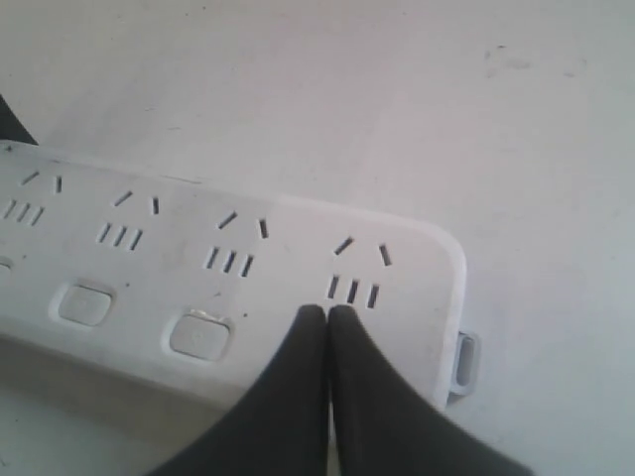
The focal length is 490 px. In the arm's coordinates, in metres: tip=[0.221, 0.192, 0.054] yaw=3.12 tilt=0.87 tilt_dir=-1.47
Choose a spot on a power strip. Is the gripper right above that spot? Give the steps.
Power strip: pixel (239, 279)
Where the gripper would land: (332, 381)
Error right in the image ≈ -0.023 m
Error up in the image ≈ 0.022 m
Image right, in the arm's axes = (cos(yaw), sin(yaw)) = (cos(3.12), sin(3.12)) = (-1.000, 0.022)
Image up, in the arm's axes = (-sin(yaw), cos(yaw)) = (-0.022, -1.000)
Move = error right · image right + error up · image up = -0.023 · (-1.000, 0.022) + 0.022 · (-0.022, -1.000) = (0.023, -0.023) m
New position = tip + move = (0.221, 0.192) + (0.023, -0.023) = (0.244, 0.169) m
Length of the move = √(0.023² + (-0.023)²) = 0.033 m
Lined up (within 0.02 m)? 0.033 ≥ 0.02, so no
